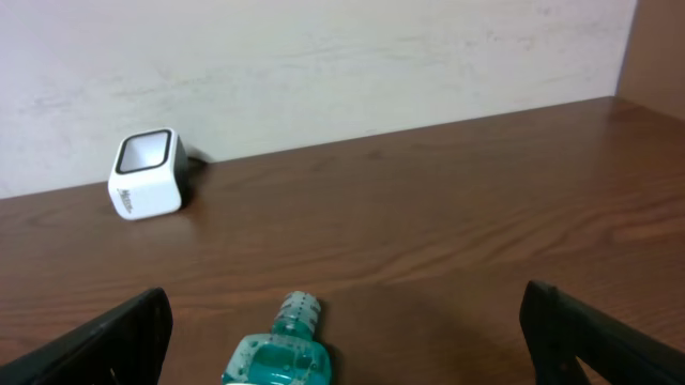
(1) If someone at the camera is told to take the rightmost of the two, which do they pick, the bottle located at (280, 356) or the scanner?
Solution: The bottle.
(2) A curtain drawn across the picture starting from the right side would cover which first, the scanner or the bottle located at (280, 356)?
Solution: The bottle.
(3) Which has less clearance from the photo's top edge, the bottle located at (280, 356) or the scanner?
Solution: The scanner.
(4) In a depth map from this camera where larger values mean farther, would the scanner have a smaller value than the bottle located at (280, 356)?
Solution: No.
